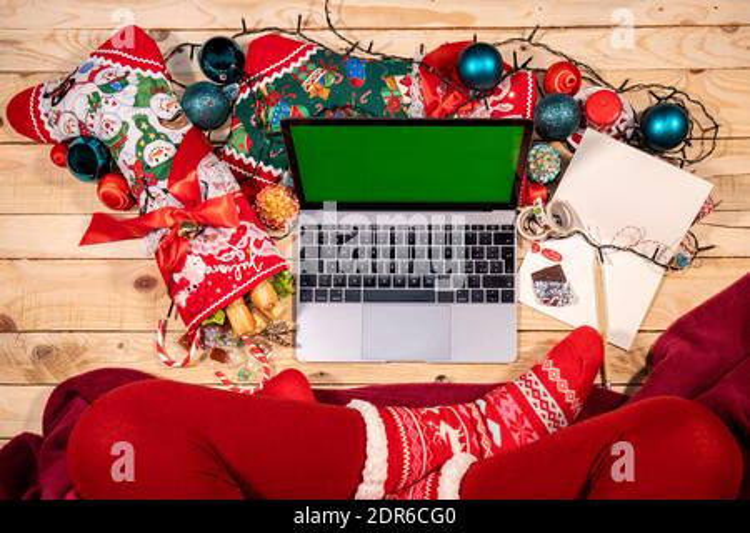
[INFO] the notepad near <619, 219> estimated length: 0.2 m
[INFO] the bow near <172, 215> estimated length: 0.2 m
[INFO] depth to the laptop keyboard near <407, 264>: 1.6 m
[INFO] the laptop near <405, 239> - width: 0.3 m
